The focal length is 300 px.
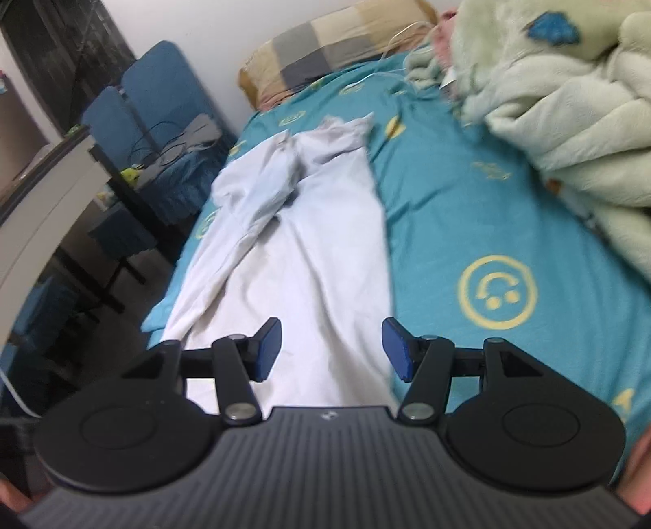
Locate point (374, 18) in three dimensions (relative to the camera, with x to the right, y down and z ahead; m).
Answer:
(0.153, -0.829, 0.828)

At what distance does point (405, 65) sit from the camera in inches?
27.73

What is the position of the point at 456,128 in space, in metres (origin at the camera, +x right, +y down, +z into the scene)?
(0.221, -0.219, 0.468)

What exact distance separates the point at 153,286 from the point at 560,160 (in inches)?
64.38

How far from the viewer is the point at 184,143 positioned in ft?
3.598

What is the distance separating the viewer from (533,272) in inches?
9.25

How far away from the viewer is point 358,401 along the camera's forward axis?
189mm

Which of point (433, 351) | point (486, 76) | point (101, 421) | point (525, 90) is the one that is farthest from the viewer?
point (486, 76)

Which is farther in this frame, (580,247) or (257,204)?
(257,204)

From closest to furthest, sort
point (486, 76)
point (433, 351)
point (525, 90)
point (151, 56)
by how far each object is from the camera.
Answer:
point (433, 351) → point (525, 90) → point (486, 76) → point (151, 56)

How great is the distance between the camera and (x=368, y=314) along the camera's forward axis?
0.834 ft

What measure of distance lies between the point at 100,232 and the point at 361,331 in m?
1.449

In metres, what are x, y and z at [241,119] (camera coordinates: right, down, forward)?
(-0.436, -0.649, 1.329)

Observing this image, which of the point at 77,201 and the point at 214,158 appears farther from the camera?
the point at 214,158

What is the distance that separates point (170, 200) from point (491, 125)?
120.9 centimetres

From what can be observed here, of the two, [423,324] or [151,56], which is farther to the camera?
[151,56]

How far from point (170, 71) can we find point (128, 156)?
1.571ft

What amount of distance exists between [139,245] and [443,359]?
1.442 m

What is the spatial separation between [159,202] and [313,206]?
1.017 meters

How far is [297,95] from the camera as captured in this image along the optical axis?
2.813ft

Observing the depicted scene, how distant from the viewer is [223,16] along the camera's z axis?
3.132ft

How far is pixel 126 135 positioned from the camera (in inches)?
46.68

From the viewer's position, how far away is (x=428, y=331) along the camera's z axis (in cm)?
23.6
